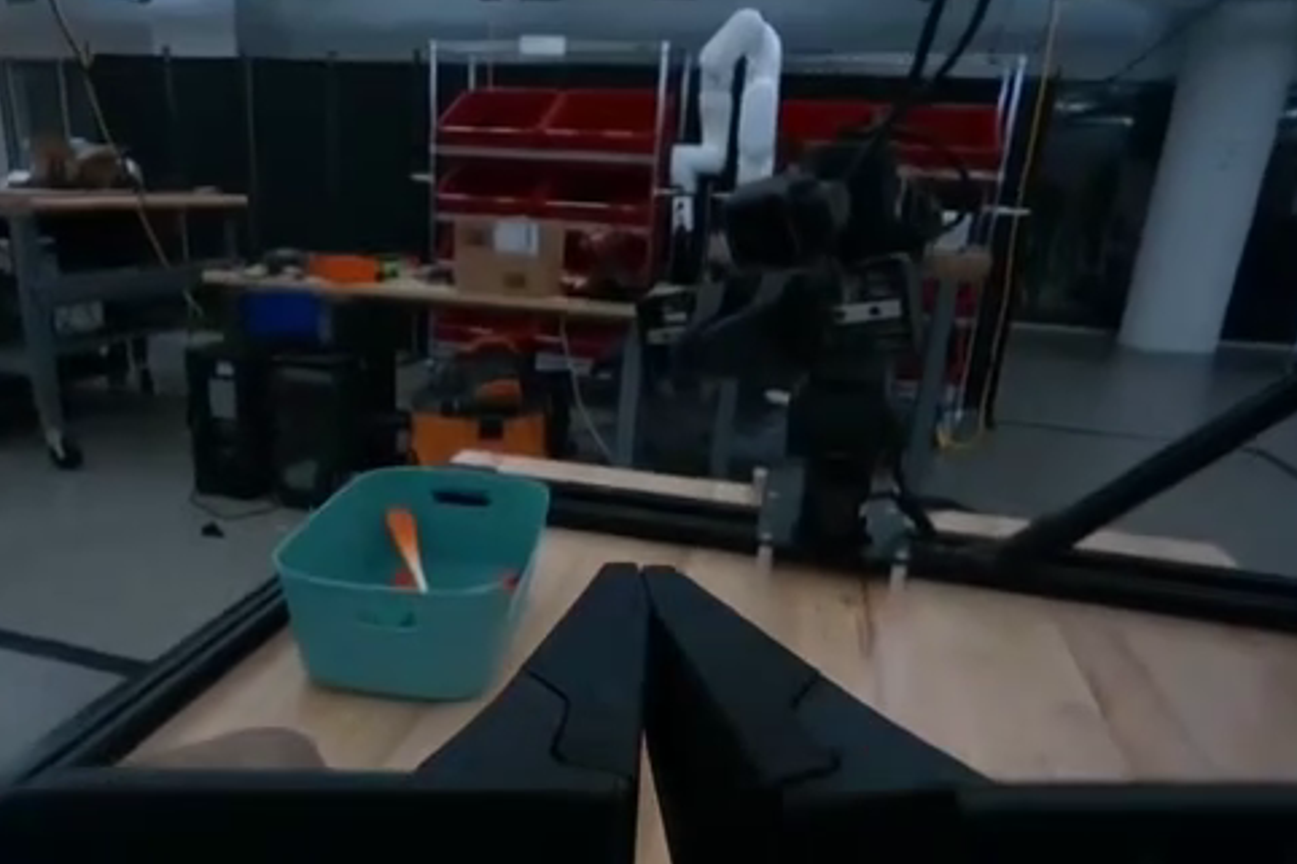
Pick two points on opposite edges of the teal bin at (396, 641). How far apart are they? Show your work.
Actual size ≈ 15.0 cm
Edge pixels: (276, 563), (522, 594)
Size in the image = sqrt((522 - 276)^2 + (594 - 563)^2) = 248 px
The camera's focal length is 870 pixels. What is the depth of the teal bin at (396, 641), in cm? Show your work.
Depth = focal length * actual size / size in the image = 870 * 15.0 / 248 = 52.6 cm
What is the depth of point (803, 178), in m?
0.517
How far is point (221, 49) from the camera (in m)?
4.556
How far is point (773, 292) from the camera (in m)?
0.499
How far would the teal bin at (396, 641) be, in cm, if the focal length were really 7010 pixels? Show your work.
Depth = focal length * actual size / size in the image = 7010 * 15.0 / 248 = 424.0 cm
